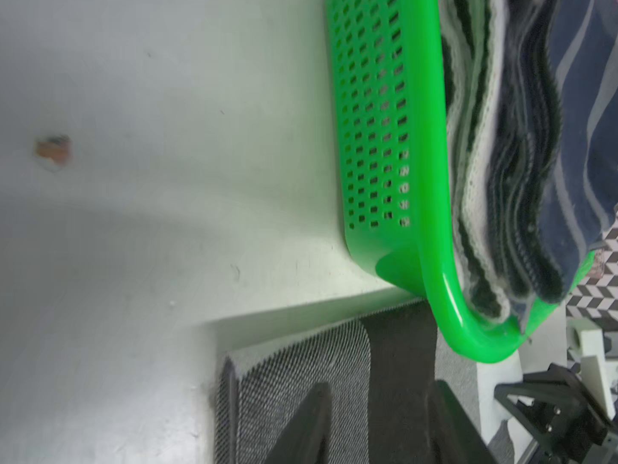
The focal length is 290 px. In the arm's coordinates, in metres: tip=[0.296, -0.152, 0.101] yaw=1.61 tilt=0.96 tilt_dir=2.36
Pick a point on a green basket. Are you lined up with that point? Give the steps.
Green basket: at (382, 4)
Going straight down, the gripper lands at: (240, 331)
Gap right in the picture ≈ 0.028 m
Gap up in the picture ≈ 0.149 m
Picture right, in the arm's axes = (cos(yaw), sin(yaw)) = (cos(1.61), sin(1.61)) = (-0.039, 0.999)
Picture up, in the arm's axes = (-sin(yaw), cos(yaw)) = (-0.999, -0.039)
Move = gap right × picture right + gap up × picture up = 0.028 × (-0.039, 0.999) + 0.149 × (-0.999, -0.039) = (-0.150, 0.022) m
Goal = tip + move = (0.296, -0.152) + (-0.150, 0.022) = (0.146, -0.130) m
Distance to move = √((-0.150)² + 0.022²) = 0.152 m
Lined up (within 0.02 m)? 0.152 ≥ 0.02, so no
